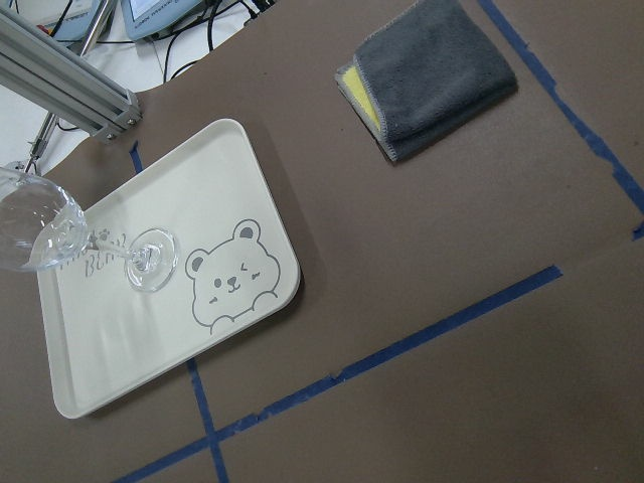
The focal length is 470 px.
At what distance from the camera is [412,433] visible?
351 mm

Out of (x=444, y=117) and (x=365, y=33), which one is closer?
(x=444, y=117)

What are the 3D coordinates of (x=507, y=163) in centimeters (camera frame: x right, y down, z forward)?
(14.8, -6.2, 37.5)

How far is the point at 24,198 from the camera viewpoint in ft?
1.177

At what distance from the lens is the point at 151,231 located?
50.6 cm

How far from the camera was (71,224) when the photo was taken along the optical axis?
1.255 ft

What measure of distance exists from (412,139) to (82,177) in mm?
418

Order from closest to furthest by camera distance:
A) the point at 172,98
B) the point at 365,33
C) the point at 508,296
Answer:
1. the point at 508,296
2. the point at 365,33
3. the point at 172,98

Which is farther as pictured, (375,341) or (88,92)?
(88,92)

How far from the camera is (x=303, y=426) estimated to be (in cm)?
38.6

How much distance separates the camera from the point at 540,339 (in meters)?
0.333

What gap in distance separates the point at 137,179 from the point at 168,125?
74mm

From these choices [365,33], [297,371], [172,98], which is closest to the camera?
[297,371]

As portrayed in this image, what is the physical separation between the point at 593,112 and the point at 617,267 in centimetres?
12.3

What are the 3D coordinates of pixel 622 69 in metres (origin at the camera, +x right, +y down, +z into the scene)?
(0.231, -0.132, 0.358)

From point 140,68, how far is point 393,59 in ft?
1.586

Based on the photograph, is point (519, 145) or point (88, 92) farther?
point (88, 92)

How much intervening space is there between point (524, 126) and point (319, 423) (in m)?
0.294

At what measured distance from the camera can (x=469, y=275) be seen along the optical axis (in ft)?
1.194

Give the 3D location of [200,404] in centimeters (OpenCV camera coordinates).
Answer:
(-11.3, 15.2, 43.0)

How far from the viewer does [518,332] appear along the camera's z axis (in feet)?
1.115

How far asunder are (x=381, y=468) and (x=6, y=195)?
35.0 cm

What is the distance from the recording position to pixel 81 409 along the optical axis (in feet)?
1.576
